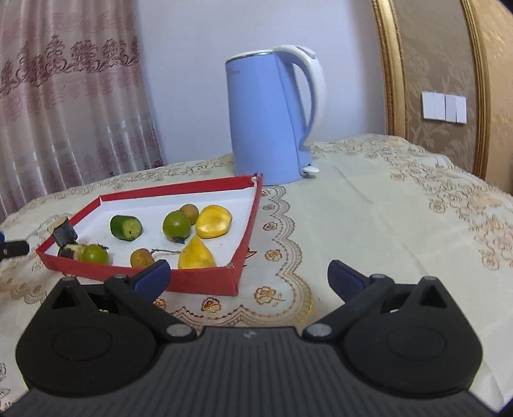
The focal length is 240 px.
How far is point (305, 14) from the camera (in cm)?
70.4
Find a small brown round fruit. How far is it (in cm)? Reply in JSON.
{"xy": [141, 258], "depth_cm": 20.8}
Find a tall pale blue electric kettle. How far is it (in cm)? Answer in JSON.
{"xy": [271, 133], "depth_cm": 37.6}
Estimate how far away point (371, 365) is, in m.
0.04
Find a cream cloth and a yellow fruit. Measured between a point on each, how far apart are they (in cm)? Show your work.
Cream cloth: at (387, 206), depth ≈ 27.9 cm
Yellow fruit: at (214, 219), depth ≈ 27.1 cm
Offset in the image plane ≈ 22.3 cm
Depth offset = 27.9 − 27.1 = 0.8 cm
Distance = √(offset in the image plane² + depth offset²) = √(22.3² + 0.8²) = 22.3 cm
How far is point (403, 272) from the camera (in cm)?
17.8
